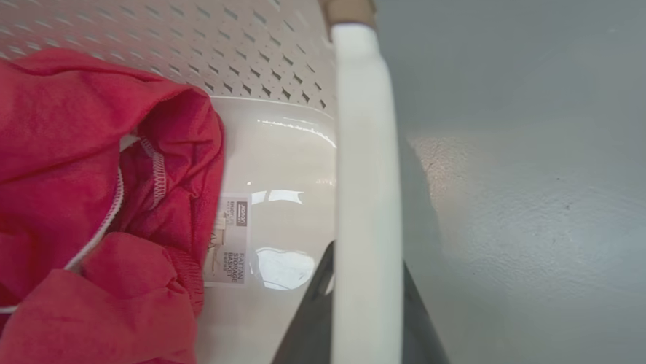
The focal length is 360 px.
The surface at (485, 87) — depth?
0.258 meters

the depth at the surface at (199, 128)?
0.244 meters

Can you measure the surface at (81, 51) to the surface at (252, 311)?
0.172 meters

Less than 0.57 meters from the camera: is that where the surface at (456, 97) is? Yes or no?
yes

